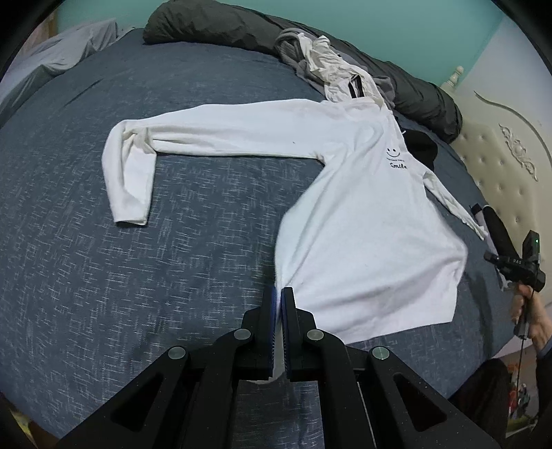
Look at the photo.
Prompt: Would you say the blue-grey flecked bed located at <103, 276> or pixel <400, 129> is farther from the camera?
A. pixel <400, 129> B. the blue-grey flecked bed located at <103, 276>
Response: A. pixel <400, 129>

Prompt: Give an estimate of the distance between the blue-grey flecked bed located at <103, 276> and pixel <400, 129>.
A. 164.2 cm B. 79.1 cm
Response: B. 79.1 cm

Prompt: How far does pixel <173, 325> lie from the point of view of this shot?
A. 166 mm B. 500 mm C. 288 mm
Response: A. 166 mm

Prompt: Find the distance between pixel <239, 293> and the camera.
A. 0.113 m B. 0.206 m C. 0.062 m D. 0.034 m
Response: B. 0.206 m

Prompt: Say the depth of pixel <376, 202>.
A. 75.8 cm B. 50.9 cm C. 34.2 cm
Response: C. 34.2 cm

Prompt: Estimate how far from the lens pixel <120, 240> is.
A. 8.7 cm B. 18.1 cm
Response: B. 18.1 cm

